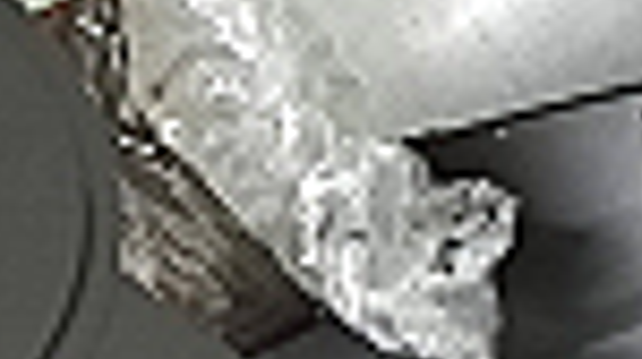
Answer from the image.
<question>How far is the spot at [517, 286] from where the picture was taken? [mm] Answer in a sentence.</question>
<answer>Its depth is about 490 millimeters.</answer>
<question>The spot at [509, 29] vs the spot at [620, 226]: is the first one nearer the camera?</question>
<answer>no</answer>
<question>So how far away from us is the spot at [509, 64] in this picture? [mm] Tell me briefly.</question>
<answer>749 millimeters or so.</answer>
